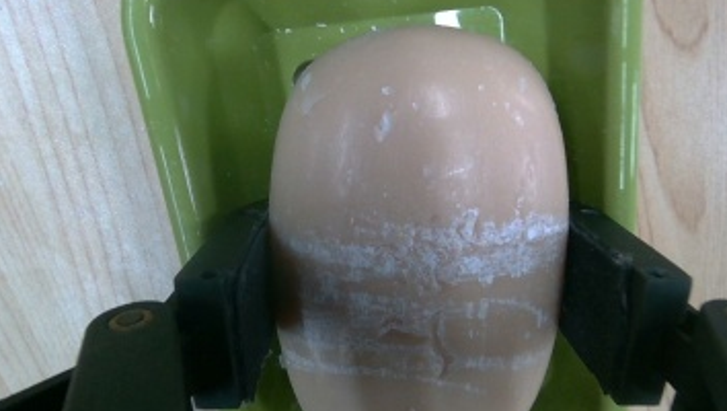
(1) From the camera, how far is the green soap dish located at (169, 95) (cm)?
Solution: 8.1 centimeters.
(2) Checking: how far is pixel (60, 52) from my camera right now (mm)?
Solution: 112 millimeters from the camera.
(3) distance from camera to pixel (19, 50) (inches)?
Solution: It's roughly 4.4 inches from the lens.
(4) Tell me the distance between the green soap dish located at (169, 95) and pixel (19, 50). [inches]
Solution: I get 2.4 inches.
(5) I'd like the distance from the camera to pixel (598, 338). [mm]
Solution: I'd estimate 74 millimeters.
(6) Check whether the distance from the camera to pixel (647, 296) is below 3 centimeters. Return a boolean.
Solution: false
